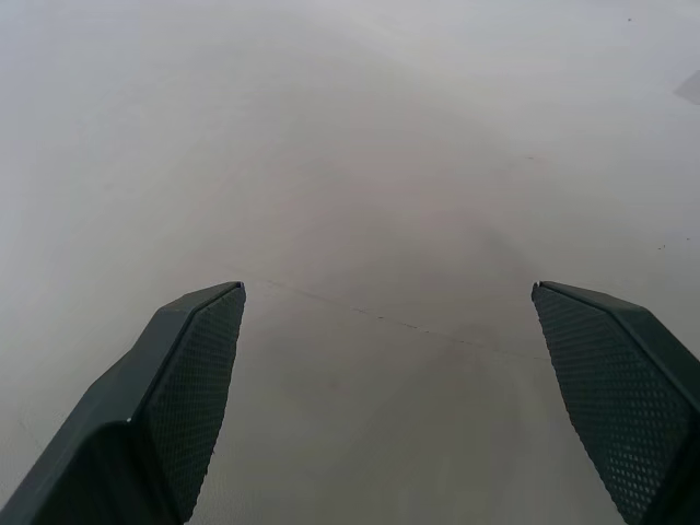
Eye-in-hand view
At what distance from the camera does pixel [179, 374] appear? Report lengths in cm. No need to be exact. Don't use digits.
Six centimetres.
Estimate the camera's range to pixel [271, 272]. Report lengths in cm. No need to be exact. Don't use digits.
Twelve centimetres.
Range to pixel [232, 181]? Report lengths in cm. No need to be exact. Don't use digits.
Fourteen centimetres.
